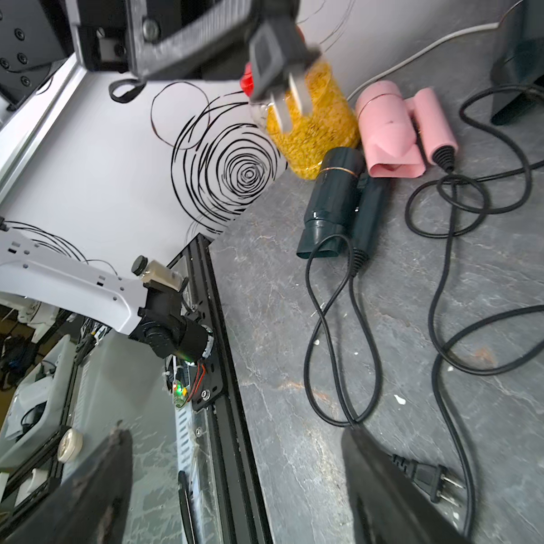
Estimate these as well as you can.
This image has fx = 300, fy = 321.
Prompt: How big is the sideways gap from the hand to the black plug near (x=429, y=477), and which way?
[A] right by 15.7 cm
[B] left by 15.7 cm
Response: A

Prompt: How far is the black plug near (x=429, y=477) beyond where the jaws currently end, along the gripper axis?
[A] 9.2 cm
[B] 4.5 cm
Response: A

